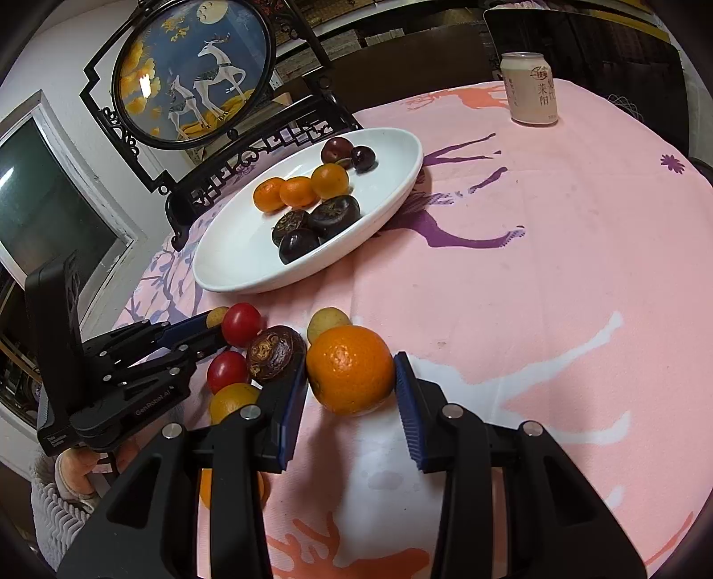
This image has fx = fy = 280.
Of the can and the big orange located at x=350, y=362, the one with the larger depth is the can.
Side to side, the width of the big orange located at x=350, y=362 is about 3.7 centimeters.
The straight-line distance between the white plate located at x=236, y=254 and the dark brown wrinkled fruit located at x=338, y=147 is 16.4 centimeters.
